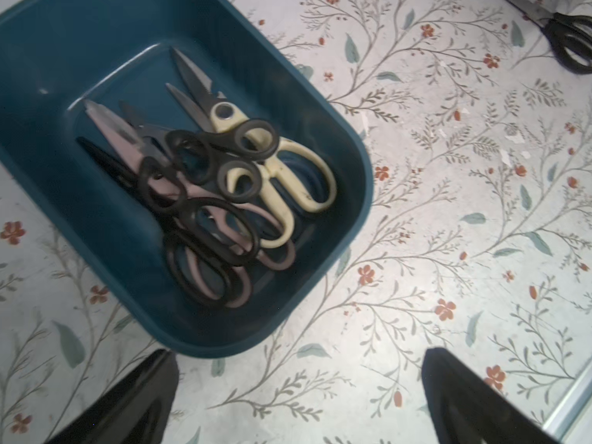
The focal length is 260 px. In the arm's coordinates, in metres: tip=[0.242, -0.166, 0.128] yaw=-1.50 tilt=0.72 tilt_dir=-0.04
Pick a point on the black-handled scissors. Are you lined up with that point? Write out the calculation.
Black-handled scissors: at (577, 37)
Spot straight below the gripper: (283, 318)
Offset right in the picture: about 0.319 m
Offset up in the picture: about 0.270 m
Picture right, in the arm's axes = (cos(yaw), sin(yaw)) = (cos(-1.50), sin(-1.50)) = (0.071, -0.997)
Picture up, in the arm's axes = (-sin(yaw), cos(yaw)) = (0.997, 0.071)
Move = offset right * picture right + offset up * picture up = 0.319 * (0.071, -0.997) + 0.270 * (0.997, 0.071) = (0.292, -0.299) m
New position = tip + move = (0.242, -0.166) + (0.292, -0.299) = (0.534, -0.465) m
Length of the move = sqrt(0.292^2 + (-0.299)^2) = 0.418 m
Lined up (within 0.02 m)? 0.418 >= 0.02, so no
